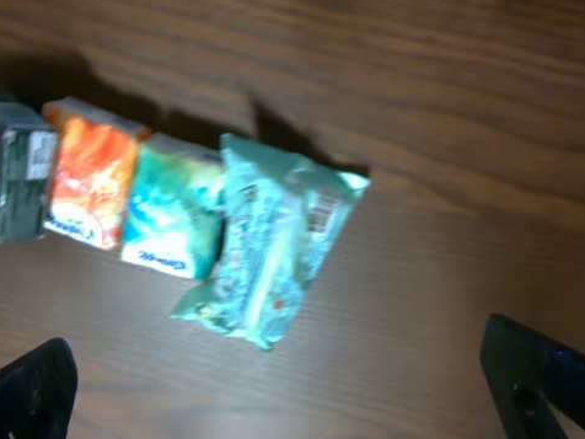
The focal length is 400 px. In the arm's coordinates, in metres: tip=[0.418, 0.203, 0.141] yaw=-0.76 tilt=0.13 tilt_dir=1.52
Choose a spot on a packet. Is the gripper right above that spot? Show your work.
Packet: pixel (291, 198)
Where the gripper would land: (286, 212)
Error right in the image ~ 0.002 m
Error up in the image ~ 0.006 m
Image right, in the arm's axes = (cos(yaw), sin(yaw)) = (cos(-0.76), sin(-0.76)) = (0.725, -0.689)
Image up, in the arm's axes = (-sin(yaw), cos(yaw)) = (0.689, 0.725)
Move = error right * image right + error up * image up = 0.002 * (0.725, -0.689) + 0.006 * (0.689, 0.725) = (0.006, 0.003) m
Target = tip + move = (0.418, 0.203) + (0.006, 0.003) = (0.424, 0.206) m
Distance to move = sqrt(0.006**2 + 0.003**2) = 0.007 m
Lined up (within 0.02 m)? 0.007 < 0.02, so yes
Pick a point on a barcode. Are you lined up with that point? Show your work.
Barcode: pixel (322, 212)
Where the gripper would land: (286, 212)
Error right in the image ~ 0.019 m
Error up in the image ~ -0.004 m
Image right, in the arm's axes = (cos(yaw), sin(yaw)) = (cos(-0.76), sin(-0.76)) = (0.725, -0.689)
Image up, in the arm's axes = (-sin(yaw), cos(yaw)) = (0.689, 0.725)
Move = error right * image right + error up * image up = 0.019 * (0.725, -0.689) + (-0.004) * (0.689, 0.725) = (0.011, -0.016) m
Target = tip + move = (0.418, 0.203) + (0.011, -0.016) = (0.429, 0.187) m
Distance to move = sqrt(0.011**2 + (-0.016)**2) = 0.019 m
Lined up (within 0.02 m)? 0.019 < 0.02, so yes
